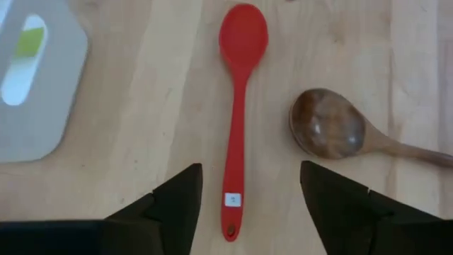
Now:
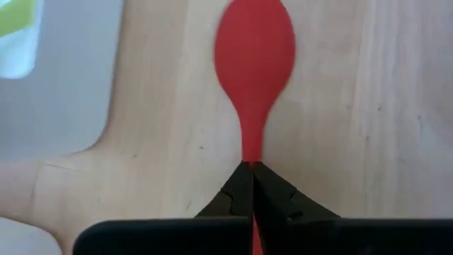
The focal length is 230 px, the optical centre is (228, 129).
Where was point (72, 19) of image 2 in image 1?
[54, 71]
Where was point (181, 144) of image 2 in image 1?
[119, 157]
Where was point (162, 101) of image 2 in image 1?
[108, 128]
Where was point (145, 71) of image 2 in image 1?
[97, 107]
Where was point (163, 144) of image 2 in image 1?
[106, 158]
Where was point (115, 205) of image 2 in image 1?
[58, 203]
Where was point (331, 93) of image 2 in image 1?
[215, 131]
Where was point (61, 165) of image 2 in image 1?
[8, 172]
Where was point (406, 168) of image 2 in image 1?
[249, 174]
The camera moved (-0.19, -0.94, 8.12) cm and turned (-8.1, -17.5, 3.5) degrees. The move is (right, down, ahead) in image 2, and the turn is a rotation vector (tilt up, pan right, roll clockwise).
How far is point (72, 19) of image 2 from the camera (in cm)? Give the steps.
In image 1: (54, 71)
Lens distortion: small
Corrected for the turn = (54, 71) rotated by (8.1, 17.5, -3.5) degrees = (138, 55)
Shift in x = 138 - 72 = 66 px
Pixels from centre = 138 - 228 = -90 px
Depth = (focal length × move right - pixels from centre × move ahead) / shift = (230 × (-0.19) - (-90) × 8.12) / 66 = (-43.7 - (-730.8)) / 66 = 687.1 / 66 = 10.4 cm
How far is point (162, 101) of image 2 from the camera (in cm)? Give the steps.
In image 1: (108, 128)
Lens distortion: small
Corrected for the turn = (108, 128) rotated by (8.1, 17.5, -3.5) degrees = (186, 101)
Shift in x = 186 - 162 = 24 px
Pixels from centre = 186 - 228 = -42 px
Depth = (focal length × move right - pixels from centre × move ahead) / shift = (230 × (-0.19) - (-42) × 8.12) / 24 = (-43.7 - (-341.04)) / 24 = 297.34 / 24 = 12.4 cm
